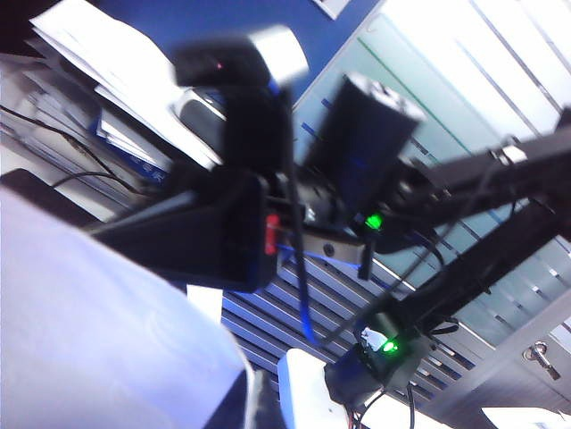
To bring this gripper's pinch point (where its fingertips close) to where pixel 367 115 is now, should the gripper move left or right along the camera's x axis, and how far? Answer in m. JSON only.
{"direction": "right", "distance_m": 0.056}

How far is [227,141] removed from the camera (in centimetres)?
23.6

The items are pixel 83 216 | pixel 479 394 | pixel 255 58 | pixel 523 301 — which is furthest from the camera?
pixel 479 394

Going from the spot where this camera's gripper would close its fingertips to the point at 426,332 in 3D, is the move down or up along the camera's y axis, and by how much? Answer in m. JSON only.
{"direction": "down", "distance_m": 0.098}

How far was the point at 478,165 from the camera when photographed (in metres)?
0.354

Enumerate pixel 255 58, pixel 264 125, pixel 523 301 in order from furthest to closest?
pixel 523 301
pixel 264 125
pixel 255 58

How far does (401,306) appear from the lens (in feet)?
1.603

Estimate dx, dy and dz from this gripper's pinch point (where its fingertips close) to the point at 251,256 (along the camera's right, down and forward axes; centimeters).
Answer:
(-1.2, -1.7, 11.0)

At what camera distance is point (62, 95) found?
0.480 m

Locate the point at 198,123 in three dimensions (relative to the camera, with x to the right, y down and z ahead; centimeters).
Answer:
(-11.9, -11.5, 51.0)

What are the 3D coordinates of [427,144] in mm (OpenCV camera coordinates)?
(278, -147, 837)

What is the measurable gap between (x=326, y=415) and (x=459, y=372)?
0.842m

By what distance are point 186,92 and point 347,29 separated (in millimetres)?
315

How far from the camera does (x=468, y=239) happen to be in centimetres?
93.6

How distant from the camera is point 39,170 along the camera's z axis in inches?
17.72

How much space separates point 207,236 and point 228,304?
31.27 inches

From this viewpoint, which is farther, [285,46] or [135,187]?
[135,187]

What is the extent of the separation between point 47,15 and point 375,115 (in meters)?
0.390

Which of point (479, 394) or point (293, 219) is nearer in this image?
point (293, 219)

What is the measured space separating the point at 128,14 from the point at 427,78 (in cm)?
53.4

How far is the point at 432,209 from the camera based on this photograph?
0.314m

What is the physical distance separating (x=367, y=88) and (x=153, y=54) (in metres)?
0.465

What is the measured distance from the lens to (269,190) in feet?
0.671

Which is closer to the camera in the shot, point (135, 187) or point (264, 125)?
point (264, 125)

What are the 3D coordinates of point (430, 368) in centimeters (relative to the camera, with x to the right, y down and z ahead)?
(38.6, 43.0, 114.4)

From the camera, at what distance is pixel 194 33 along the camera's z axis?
0.647m

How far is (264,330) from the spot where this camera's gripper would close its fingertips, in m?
0.953
